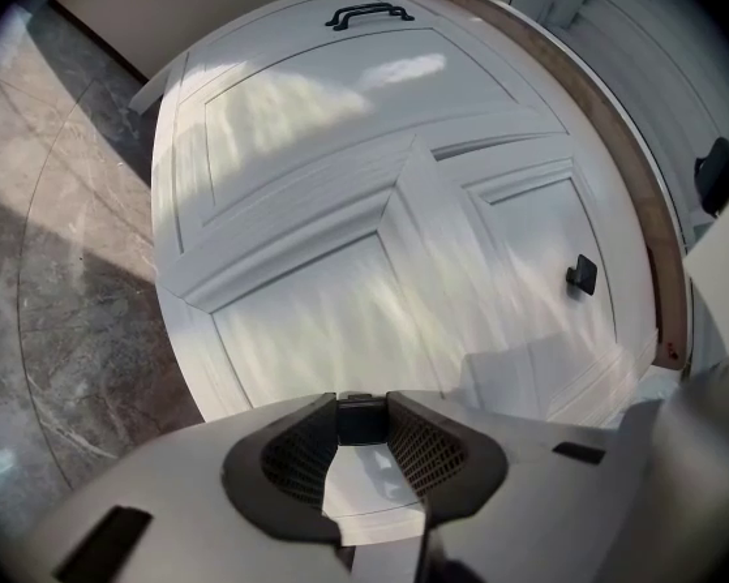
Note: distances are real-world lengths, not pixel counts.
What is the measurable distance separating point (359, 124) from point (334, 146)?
0.112ft

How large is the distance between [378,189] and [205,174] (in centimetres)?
18.7

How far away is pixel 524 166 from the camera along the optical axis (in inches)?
5.72

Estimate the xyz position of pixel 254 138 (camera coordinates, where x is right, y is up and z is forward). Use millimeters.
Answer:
(-111, 158, 158)

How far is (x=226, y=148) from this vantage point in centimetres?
16.0

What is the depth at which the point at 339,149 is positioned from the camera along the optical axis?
15.3cm

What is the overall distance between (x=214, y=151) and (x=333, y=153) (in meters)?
0.142

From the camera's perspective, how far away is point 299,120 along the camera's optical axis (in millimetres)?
156

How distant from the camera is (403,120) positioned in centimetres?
15.1

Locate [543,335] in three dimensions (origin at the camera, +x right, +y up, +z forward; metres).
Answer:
(0.162, -0.039, 0.141)

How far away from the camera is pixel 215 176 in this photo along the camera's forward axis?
159 mm

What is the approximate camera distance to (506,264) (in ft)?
0.486

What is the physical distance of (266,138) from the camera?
0.517 feet

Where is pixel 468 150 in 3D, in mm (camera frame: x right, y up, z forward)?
(96, 131, 149)

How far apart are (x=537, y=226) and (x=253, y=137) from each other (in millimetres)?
292

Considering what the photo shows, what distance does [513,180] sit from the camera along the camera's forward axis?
0.480 ft
